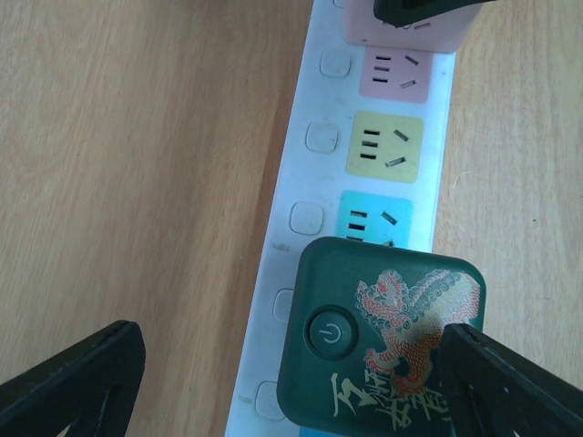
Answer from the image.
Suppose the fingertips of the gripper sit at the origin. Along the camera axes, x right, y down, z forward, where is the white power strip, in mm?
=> [1, -59, 82]
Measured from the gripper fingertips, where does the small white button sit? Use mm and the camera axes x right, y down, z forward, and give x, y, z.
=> [16, -73, 82]
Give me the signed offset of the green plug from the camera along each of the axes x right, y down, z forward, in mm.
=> [27, 38, 102]
